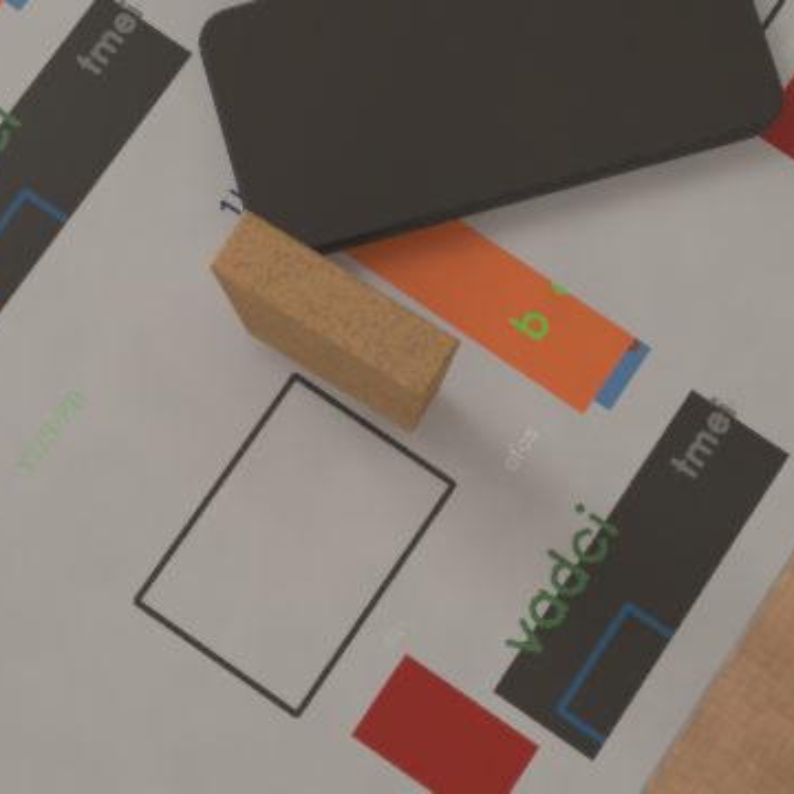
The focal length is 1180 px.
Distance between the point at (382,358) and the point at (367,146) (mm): 102
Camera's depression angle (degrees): 83
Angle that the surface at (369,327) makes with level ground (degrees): 0
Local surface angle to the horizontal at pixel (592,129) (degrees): 0
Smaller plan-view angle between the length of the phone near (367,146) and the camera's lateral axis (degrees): 16
